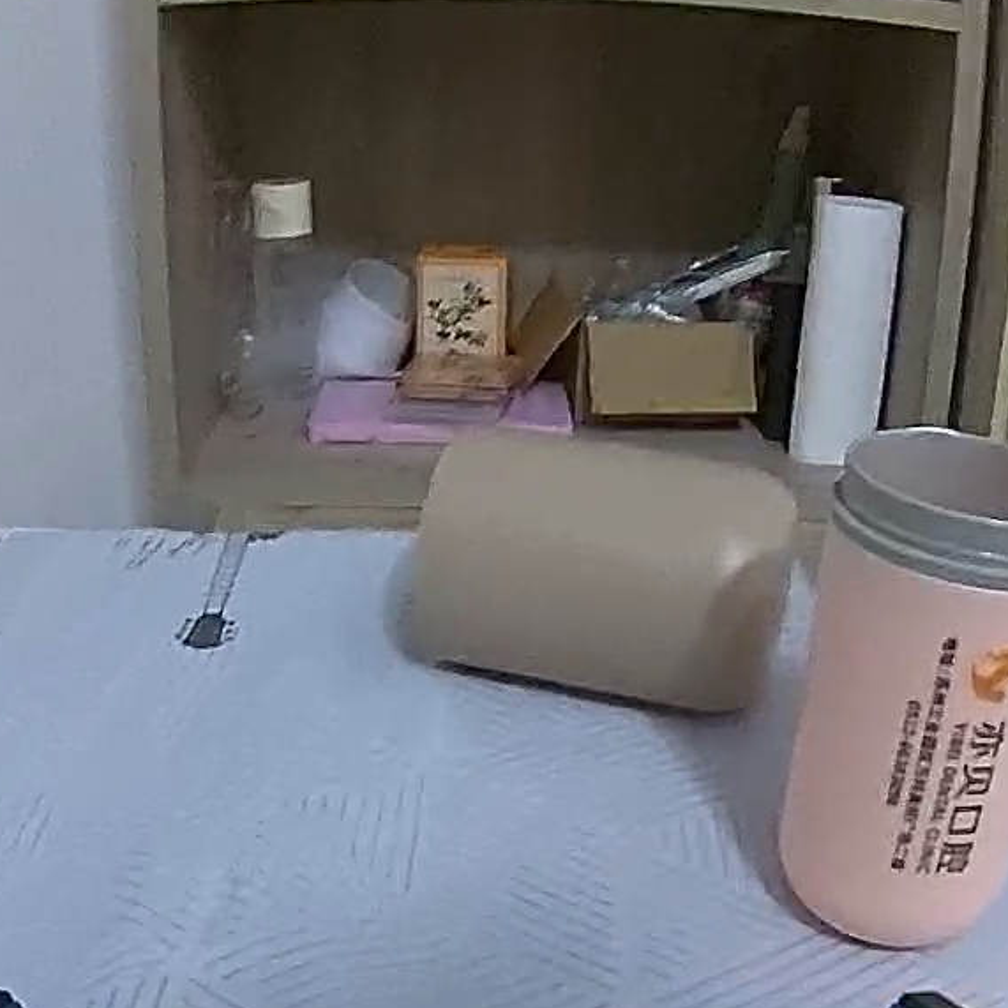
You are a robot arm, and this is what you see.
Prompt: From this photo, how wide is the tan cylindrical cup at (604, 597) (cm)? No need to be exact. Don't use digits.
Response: eight centimetres

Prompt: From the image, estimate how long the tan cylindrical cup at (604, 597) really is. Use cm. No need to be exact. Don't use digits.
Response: eleven centimetres

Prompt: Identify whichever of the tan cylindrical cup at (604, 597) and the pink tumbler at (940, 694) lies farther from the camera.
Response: the tan cylindrical cup

